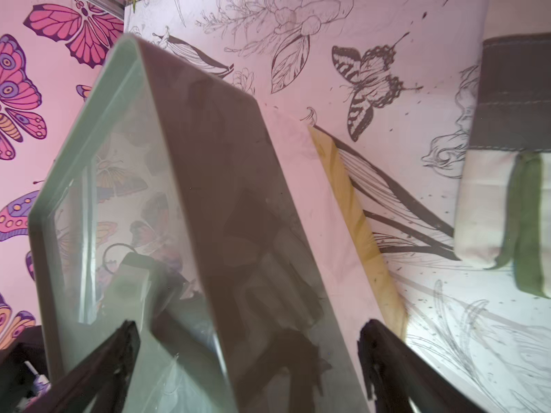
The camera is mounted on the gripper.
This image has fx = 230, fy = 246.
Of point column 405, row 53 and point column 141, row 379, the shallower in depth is point column 141, row 379.
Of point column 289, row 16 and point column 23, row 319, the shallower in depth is point column 289, row 16.
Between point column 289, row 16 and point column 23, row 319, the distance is 0.794m.
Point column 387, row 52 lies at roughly 0.230m from the camera.
